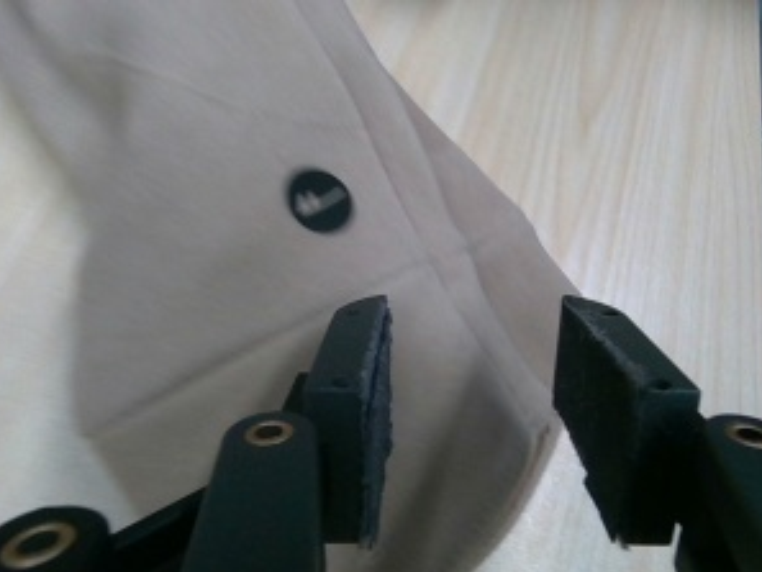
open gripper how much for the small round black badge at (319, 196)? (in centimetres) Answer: around 1.6 centimetres
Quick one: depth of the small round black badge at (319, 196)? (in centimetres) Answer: around 15.1 centimetres
